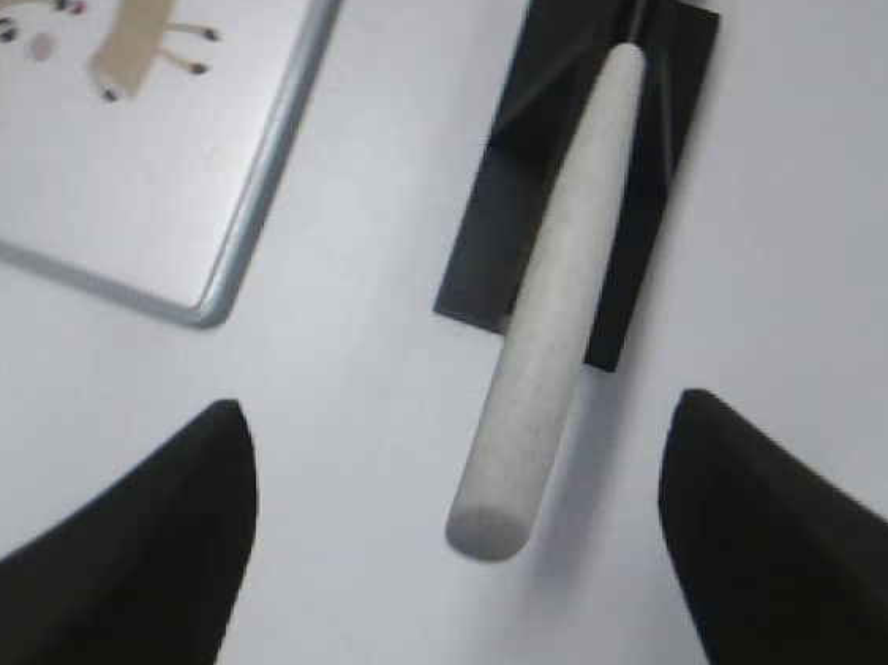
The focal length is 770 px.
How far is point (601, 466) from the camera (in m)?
0.314
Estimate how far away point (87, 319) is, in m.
0.323
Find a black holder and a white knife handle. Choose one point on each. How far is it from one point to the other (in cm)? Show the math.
Black holder: at (492, 269), depth ≈ 31.7 cm
White knife handle: at (492, 517), depth ≈ 16.9 cm
Difference in the image plane ≈ 5.9 cm
Depth difference = 31.7 - 16.9 = 14.8 cm
Total distance = √(difference in the image plane² + depth difference²) = √(5.9² + 14.8²) = 15.9 cm
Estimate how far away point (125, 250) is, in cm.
32.0
